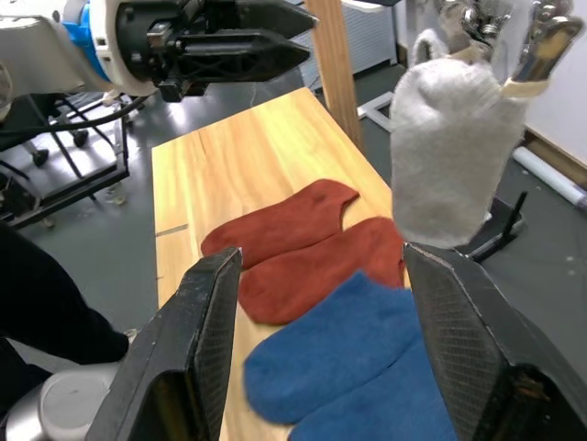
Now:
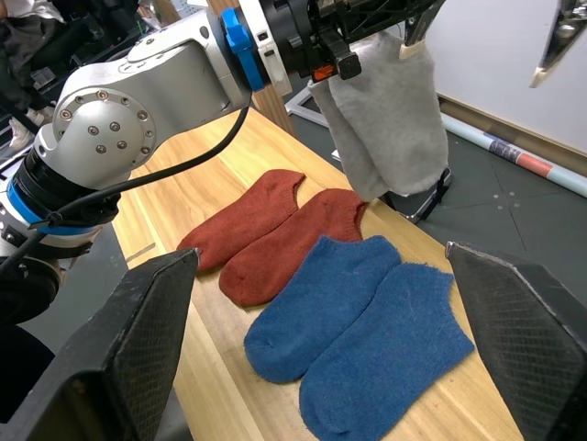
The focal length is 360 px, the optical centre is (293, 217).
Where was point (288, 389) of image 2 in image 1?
[276, 432]
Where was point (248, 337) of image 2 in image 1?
[249, 359]
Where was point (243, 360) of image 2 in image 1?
[238, 382]
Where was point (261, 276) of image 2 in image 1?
[282, 294]
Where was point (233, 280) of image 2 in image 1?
[252, 290]
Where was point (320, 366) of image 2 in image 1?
[317, 420]
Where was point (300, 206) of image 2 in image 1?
[344, 228]
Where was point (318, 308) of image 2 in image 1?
[333, 351]
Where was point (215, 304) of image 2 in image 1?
hidden
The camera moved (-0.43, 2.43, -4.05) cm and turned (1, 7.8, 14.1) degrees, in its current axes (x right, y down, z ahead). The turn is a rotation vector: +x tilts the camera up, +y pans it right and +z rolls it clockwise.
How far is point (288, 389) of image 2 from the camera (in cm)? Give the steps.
In image 1: (276, 432)
Lens distortion: small
With the camera's turn undone = (276, 432) rotated by (-1, -7.8, -14.1) degrees = (281, 445)
Parallax in y = 445 - 389 = 56 px
Pixels from centre = 445 - 217 = 228 px
Depth = (focal length * move down - pixels from centre * move ahead) / parallax = (360 * 2.43 - 228 * (-4.05)) / 56 = (874.8 - (-923.4)) / 56 = 1798.2 / 56 = 32.1 cm
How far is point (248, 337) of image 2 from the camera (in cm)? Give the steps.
In image 1: (249, 359)
Lens distortion: small
With the camera's turn undone = (249, 359) rotated by (-1, -7.8, -14.1) degrees = (236, 382)
Parallax in y = 382 - 337 = 45 px
Pixels from centre = 382 - 217 = 165 px
Depth = (focal length * move down - pixels from centre * move ahead) / parallax = (360 * 2.43 - 165 * (-4.05)) / 45 = (874.8 - (-668.25)) / 45 = 1543.05 / 45 = 34.3 cm
